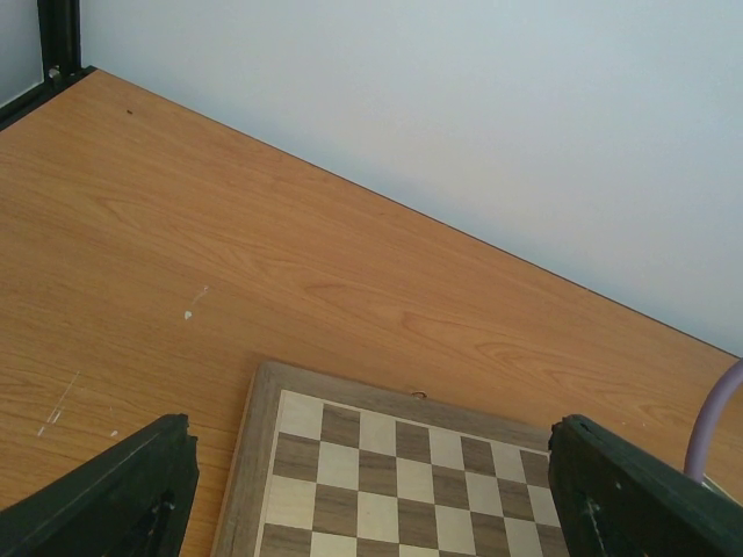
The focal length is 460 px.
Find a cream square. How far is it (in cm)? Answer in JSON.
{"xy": [290, 496], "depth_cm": 29.1}
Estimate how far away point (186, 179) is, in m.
0.472
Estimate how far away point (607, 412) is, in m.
0.521
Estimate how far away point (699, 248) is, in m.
0.642
